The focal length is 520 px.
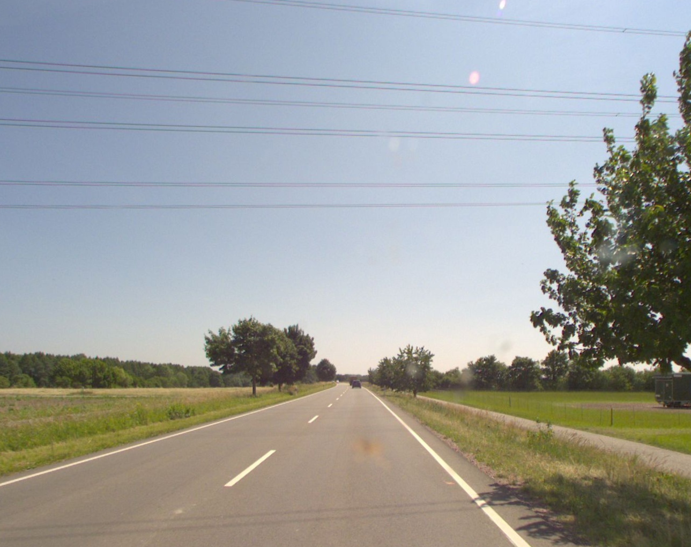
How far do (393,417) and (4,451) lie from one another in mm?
13485

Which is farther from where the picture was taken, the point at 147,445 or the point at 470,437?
the point at 470,437

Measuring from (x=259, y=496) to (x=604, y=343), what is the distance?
5270mm

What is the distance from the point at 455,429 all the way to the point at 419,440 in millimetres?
3594

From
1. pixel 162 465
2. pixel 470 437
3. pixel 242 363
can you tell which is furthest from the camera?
pixel 242 363

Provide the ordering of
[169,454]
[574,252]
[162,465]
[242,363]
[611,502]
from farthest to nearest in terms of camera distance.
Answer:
1. [242,363]
2. [169,454]
3. [162,465]
4. [574,252]
5. [611,502]

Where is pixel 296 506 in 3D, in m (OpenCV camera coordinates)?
(-0.61, 2.79, 5.96)

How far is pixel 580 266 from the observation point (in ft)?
26.2

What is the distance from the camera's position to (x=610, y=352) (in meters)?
7.61

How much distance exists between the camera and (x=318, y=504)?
20.0ft

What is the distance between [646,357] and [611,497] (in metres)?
2.08

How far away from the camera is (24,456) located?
10.5 meters

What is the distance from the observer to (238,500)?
6.35 metres

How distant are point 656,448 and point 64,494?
61.6 ft

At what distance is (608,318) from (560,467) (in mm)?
3057

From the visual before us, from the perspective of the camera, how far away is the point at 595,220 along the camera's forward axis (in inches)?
273

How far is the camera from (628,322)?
21.3 ft

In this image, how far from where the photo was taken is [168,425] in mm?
18082

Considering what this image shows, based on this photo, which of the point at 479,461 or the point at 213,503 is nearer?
the point at 213,503

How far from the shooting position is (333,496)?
6379 mm

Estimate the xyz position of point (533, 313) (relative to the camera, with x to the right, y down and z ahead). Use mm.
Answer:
(3156, 679, 8704)

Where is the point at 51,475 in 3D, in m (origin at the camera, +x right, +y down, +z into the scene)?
(-5.06, 3.41, 8.58)

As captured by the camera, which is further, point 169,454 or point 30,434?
point 30,434
